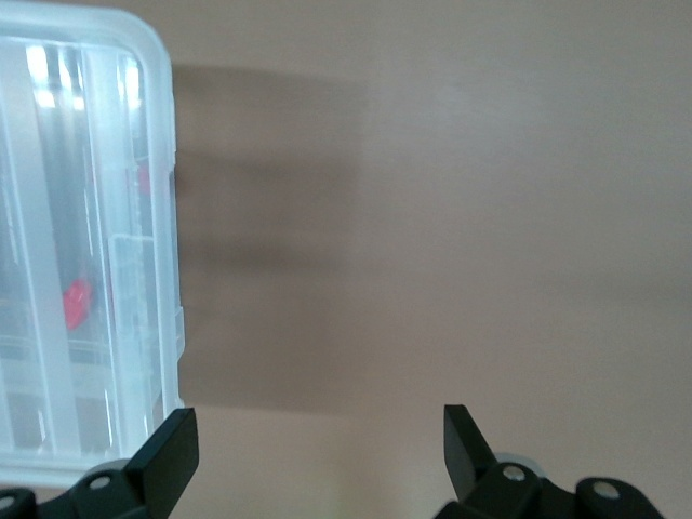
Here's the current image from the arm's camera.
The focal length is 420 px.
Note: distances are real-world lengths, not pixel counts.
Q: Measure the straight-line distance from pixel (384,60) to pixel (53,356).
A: 41.9 cm
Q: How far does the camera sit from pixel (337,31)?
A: 43.3 cm
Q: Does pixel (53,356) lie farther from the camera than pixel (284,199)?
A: no
